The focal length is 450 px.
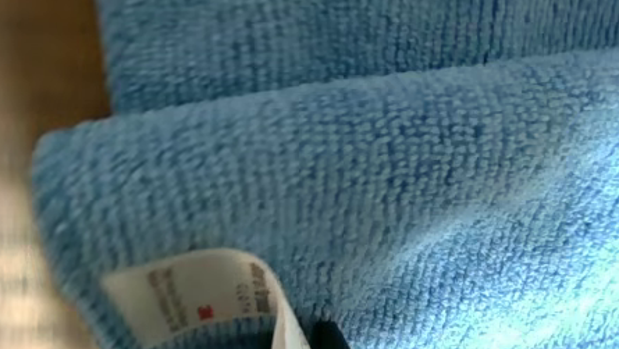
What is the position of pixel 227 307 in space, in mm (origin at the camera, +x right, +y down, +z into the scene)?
(-14, 23, 77)

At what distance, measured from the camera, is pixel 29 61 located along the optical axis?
2.62 inches

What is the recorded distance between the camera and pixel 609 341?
0.108 m

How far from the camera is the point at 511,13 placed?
0.258 ft

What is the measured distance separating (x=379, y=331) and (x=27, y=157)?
0.227ft

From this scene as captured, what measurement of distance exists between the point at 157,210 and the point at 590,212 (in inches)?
3.11

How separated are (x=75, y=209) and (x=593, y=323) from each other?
0.357ft

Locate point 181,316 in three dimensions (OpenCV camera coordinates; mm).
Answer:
(-22, 24, 76)

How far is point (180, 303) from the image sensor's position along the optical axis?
0.075 metres

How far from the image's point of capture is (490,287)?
8.8cm

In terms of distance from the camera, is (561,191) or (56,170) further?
(561,191)

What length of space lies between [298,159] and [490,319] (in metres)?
0.055

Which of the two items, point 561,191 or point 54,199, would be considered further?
point 561,191

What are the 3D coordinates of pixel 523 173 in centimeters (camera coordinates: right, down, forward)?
(3.8, 0.0, 8.0)

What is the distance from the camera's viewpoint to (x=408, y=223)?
0.076 m

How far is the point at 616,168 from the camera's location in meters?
0.084

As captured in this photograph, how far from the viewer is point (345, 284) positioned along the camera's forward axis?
0.080 m

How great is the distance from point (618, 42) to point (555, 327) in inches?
2.36

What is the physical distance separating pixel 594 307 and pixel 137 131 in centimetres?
10.0

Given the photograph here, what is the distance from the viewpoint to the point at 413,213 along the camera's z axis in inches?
2.99
